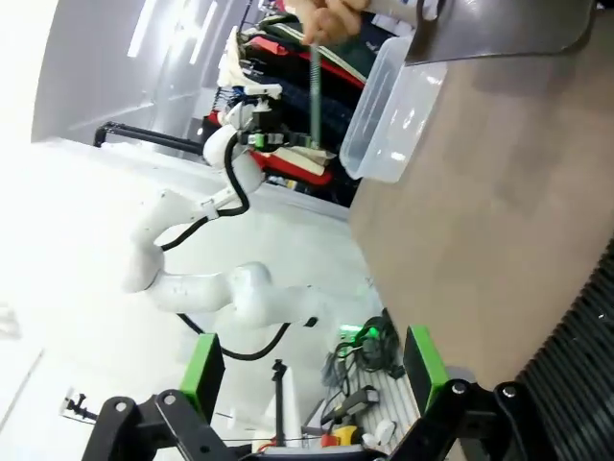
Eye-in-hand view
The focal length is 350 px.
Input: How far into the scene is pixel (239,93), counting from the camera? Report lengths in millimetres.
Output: ~1783 millimetres.
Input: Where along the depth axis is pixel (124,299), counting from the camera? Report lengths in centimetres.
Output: ~206.0 centimetres.
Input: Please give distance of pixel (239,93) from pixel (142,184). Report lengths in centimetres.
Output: ~73.9 centimetres.
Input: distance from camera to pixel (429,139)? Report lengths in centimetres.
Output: ~64.5 centimetres.
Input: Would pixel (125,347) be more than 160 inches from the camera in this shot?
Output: No.
